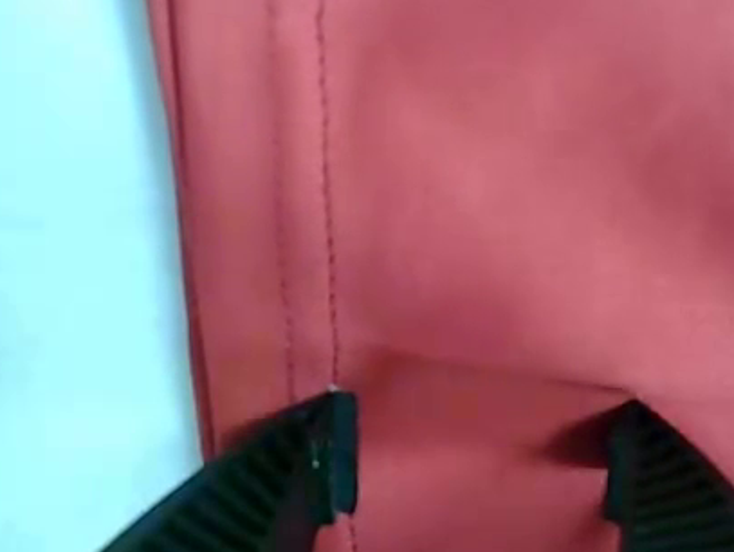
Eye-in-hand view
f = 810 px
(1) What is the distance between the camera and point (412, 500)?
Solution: 0.122 m
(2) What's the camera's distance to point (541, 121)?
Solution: 0.104 m
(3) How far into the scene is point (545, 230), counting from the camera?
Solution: 0.106 m
